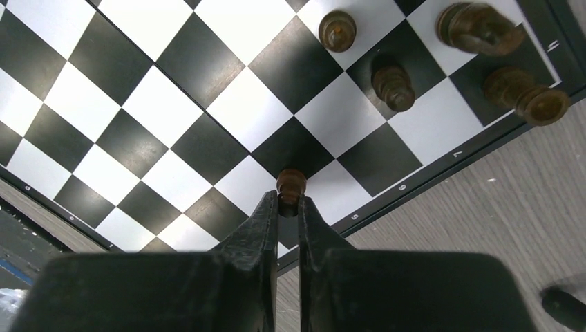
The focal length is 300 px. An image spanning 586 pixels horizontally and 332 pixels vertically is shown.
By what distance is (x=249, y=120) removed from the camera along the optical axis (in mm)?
150

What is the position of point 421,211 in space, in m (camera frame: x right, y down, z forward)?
(0.079, 0.028, 0.185)

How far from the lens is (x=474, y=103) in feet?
0.44

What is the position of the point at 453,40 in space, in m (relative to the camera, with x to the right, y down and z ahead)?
(0.058, -0.046, 0.108)

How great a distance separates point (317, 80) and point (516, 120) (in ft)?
0.31

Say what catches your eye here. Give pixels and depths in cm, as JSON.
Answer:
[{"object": "dark pawn", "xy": [291, 184], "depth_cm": 15.2}, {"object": "board", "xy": [173, 124], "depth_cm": 15.6}]

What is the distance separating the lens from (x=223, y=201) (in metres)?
0.18

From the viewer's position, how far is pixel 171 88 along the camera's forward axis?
14.7 centimetres

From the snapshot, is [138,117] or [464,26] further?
[138,117]

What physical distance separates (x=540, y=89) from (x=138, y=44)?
166 millimetres

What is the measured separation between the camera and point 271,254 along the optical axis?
0.261 feet

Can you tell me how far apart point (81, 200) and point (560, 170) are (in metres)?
0.28

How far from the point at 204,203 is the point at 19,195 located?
0.510 feet

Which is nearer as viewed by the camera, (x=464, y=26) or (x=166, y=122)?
(x=464, y=26)

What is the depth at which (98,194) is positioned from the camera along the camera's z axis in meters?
0.19

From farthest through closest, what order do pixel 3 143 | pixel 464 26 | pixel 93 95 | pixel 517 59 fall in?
1. pixel 3 143
2. pixel 93 95
3. pixel 517 59
4. pixel 464 26

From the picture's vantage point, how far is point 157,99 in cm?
15.1

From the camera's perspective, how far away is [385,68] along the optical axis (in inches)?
5.10
